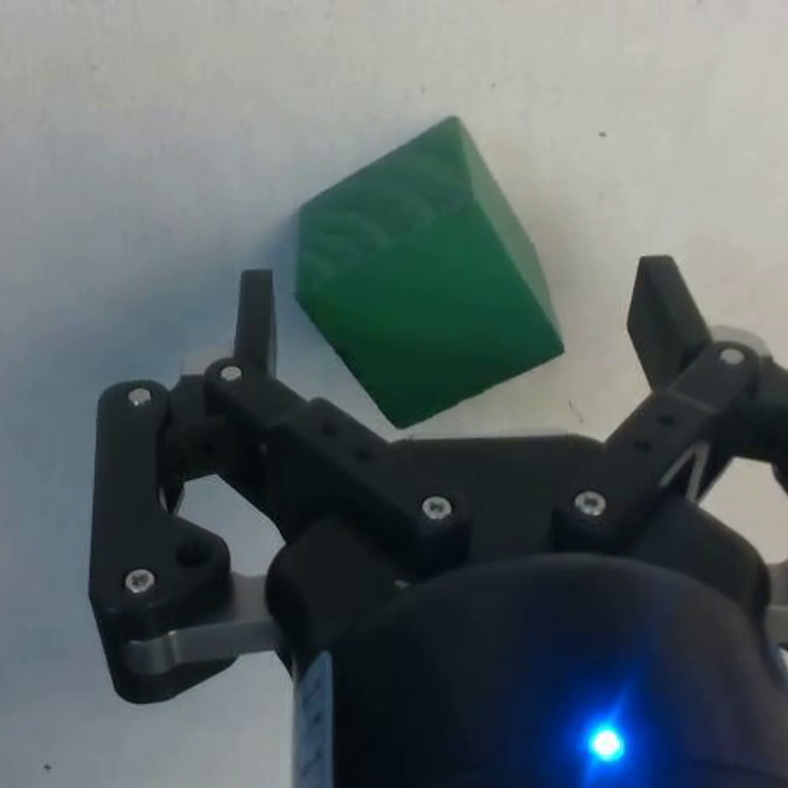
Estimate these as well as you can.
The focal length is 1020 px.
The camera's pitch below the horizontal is 54 degrees.
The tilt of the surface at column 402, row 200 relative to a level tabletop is 90 degrees.
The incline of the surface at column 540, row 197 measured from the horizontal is 0 degrees.
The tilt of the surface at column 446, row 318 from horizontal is 2 degrees.
